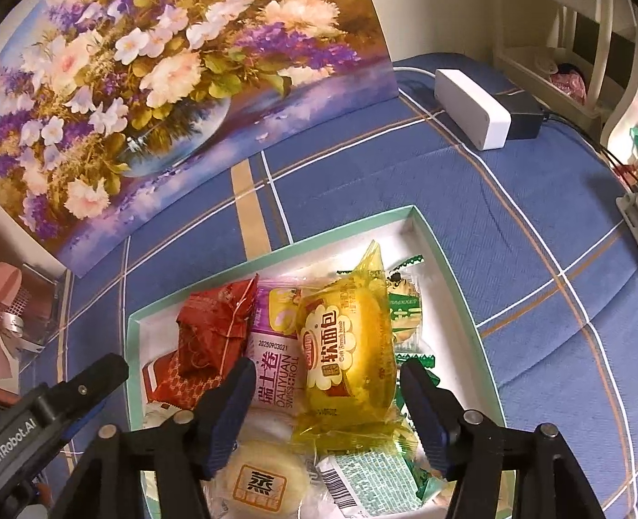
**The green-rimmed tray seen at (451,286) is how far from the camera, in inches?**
6.7 in

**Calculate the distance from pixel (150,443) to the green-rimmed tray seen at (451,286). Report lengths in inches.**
7.2 in

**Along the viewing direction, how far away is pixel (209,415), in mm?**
71 mm

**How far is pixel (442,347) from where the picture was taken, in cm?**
17.3 cm

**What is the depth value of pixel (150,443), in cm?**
5.9 cm

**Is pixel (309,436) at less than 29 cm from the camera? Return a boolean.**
True

